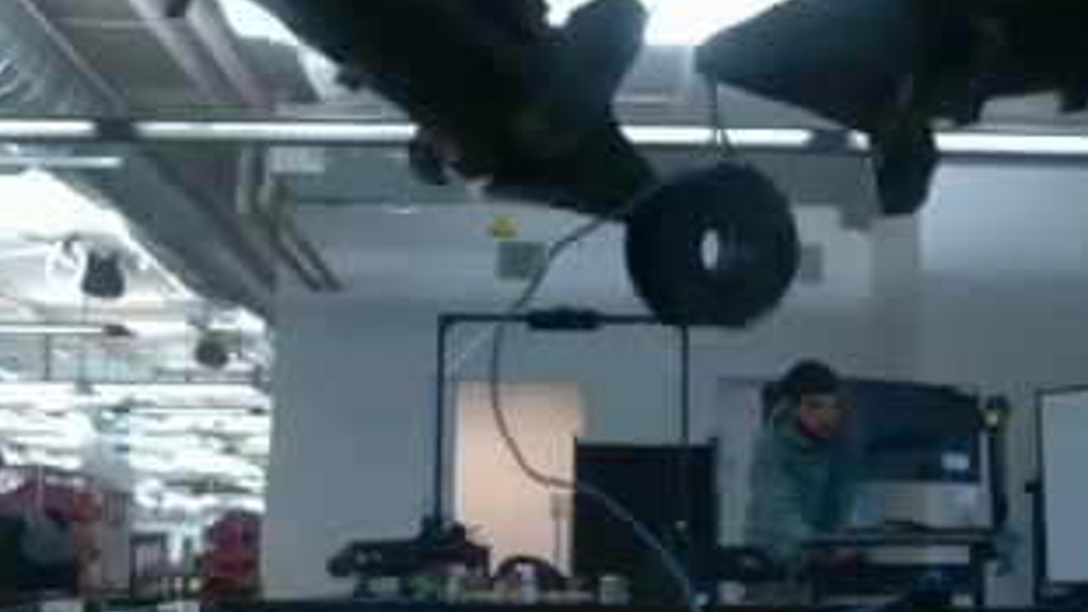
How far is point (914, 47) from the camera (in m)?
0.41
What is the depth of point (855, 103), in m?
0.43
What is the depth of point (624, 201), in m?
0.48
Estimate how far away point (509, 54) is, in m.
0.43
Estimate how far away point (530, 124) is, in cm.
37.6
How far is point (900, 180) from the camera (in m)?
0.47
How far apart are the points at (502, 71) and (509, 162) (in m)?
0.05
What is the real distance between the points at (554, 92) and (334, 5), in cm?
9.8
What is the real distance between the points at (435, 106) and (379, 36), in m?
0.03
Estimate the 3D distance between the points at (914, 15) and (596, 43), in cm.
11.3
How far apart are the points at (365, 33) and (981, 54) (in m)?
0.22
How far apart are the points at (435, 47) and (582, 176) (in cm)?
7.8
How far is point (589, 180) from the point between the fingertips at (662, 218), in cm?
4.6
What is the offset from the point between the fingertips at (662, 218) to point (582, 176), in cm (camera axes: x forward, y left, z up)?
-3.5, 3.5, 0.9
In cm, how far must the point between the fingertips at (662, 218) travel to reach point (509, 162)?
7.1
